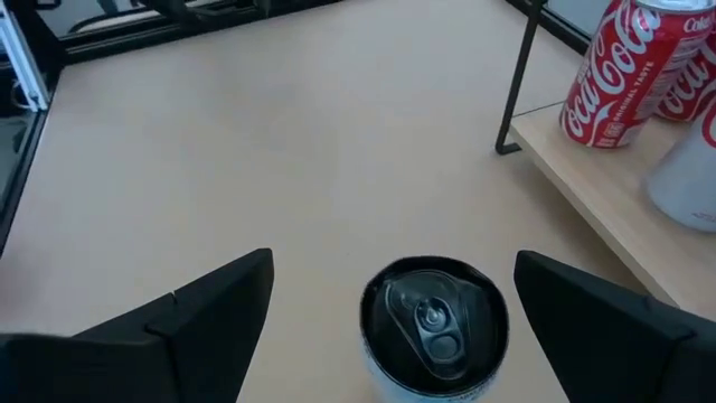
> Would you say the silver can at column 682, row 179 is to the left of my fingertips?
nope
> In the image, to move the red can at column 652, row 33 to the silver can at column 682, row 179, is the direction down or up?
down
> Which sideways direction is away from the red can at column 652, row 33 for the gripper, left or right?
left
